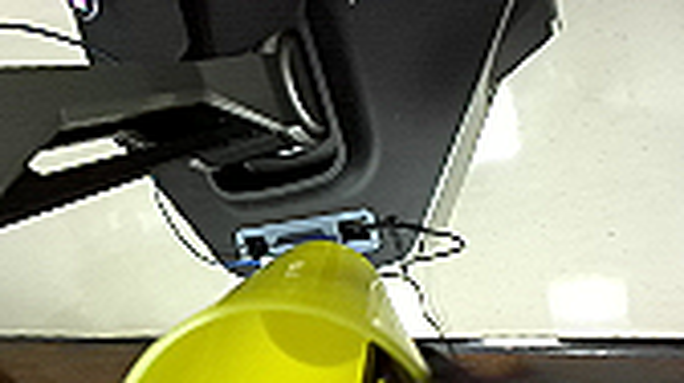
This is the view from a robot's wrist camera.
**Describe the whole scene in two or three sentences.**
A large dark panel or piece of equipment with a recessed opening stands over a pale, glossy surface, with thin dark wires beside it. A small light-coloured fitting is attached near its lower end. In the foreground is a yellow, open, rounded object, with a dark and brownish strip along the bottom edge of the view.

**the depth at the pale shiny floor at x=592, y=185 in centimeters? Number only.**
63.1

**Estimate depth: the surface at x=580, y=26. Answer in centimeters. Number only.**
57.4

**Quick one: how much further out is the surface at x=250, y=213 than the surface at x=384, y=140 in centimeters? Number only.**
10.8

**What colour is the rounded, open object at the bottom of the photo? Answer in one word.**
Yellow

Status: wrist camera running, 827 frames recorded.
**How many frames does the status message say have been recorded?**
827 frames

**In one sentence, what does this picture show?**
It shows a yellow, open, rounded object in front of a dark piece of equipment with thin wires, set against a pale, shiny surface.

